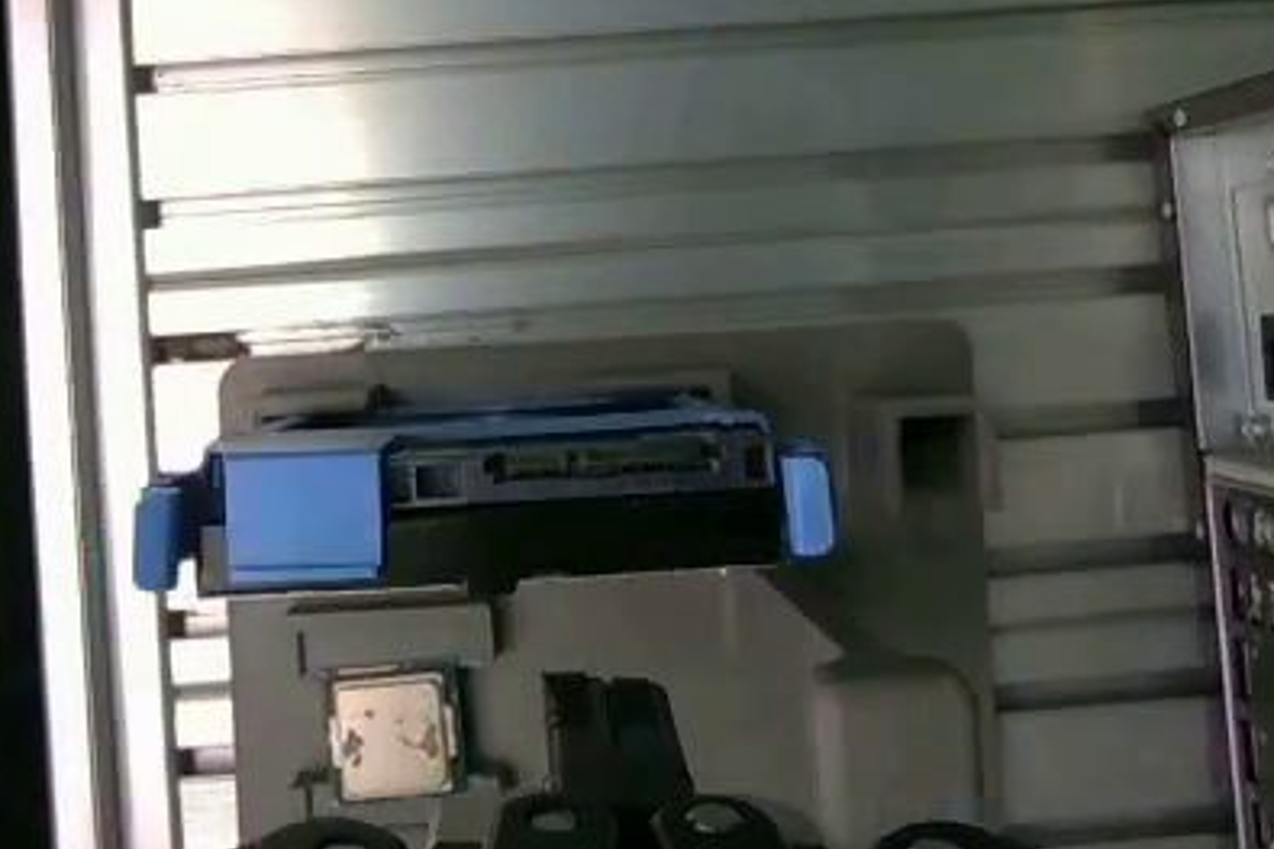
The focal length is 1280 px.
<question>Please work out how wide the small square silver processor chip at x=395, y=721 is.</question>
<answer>roughly 3.4 cm</answer>
